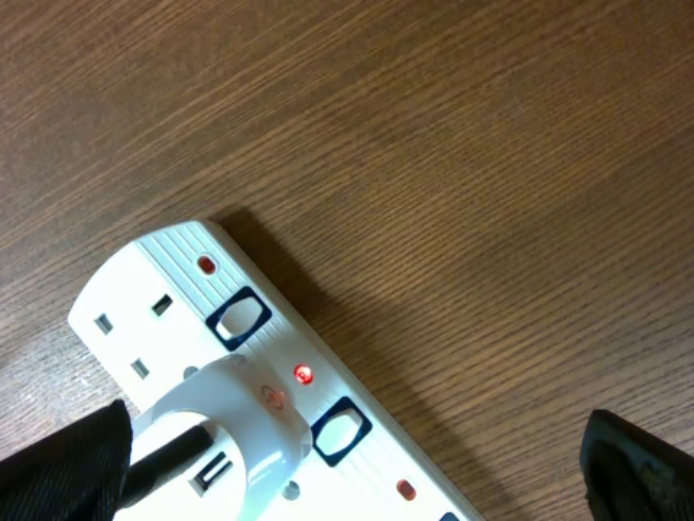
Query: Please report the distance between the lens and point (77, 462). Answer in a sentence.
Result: It's about 7.8 centimetres away.
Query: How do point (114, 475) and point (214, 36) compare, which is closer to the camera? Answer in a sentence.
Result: That would be point (114, 475).
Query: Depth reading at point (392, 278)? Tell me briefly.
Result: Depth: 18.3 centimetres.
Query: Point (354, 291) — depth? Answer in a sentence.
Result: It's 18.6 centimetres away.
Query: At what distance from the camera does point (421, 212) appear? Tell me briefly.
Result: Somewhere near 18.1 centimetres.
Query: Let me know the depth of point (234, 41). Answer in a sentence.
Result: Its depth is about 19.3 centimetres.
